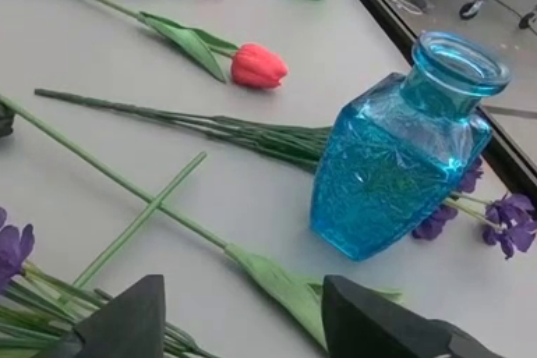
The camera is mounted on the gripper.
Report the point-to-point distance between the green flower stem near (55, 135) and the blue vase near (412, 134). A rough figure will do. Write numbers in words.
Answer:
Two hundred four millimetres
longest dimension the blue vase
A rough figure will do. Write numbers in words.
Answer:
One hundred twenty-six millimetres
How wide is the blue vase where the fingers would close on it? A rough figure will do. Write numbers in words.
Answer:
Sixty-four millimetres
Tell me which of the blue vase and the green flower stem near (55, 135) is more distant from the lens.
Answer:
The green flower stem
